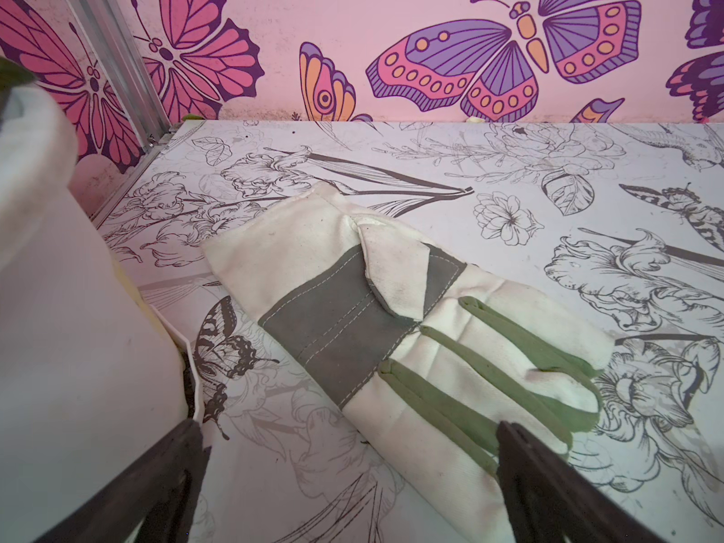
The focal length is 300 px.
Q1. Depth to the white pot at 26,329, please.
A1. I'd estimate 3.0 inches.

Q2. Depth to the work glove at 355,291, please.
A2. I'd estimate 8.6 inches.

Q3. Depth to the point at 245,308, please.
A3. I'd estimate 8.3 inches.

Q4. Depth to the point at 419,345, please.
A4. I'd estimate 7.5 inches.

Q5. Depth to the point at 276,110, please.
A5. I'd estimate 16.5 inches.

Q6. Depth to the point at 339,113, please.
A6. I'd estimate 16.3 inches.

